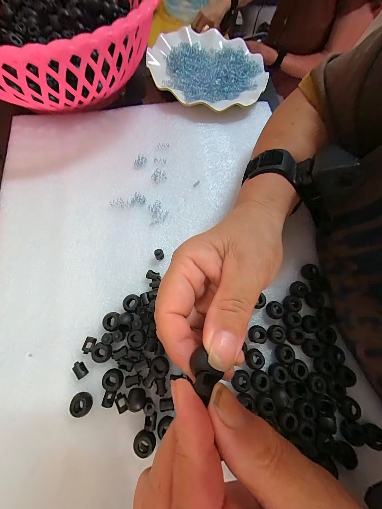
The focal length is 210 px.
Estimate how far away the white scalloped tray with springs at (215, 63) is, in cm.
32.0
